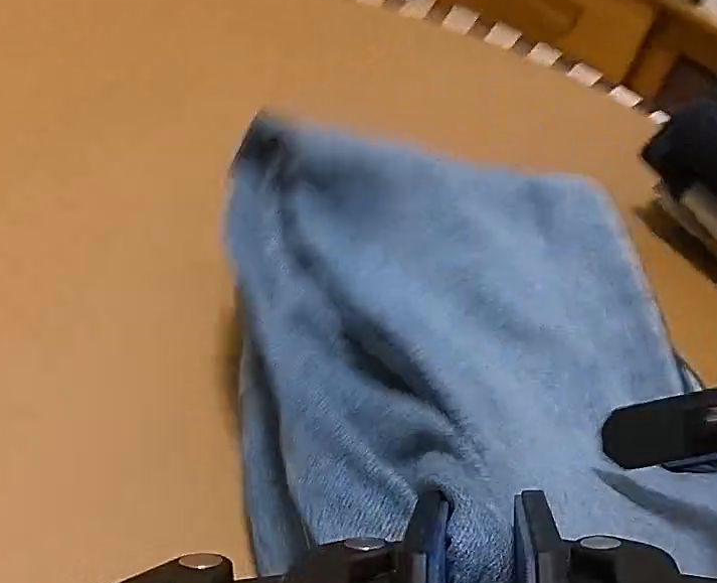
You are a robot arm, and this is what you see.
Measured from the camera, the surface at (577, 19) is 103.5 cm away.
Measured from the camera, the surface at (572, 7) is 103.4 cm away.
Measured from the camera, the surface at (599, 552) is 10.0 cm away.
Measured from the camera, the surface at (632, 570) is 9.1 cm away.
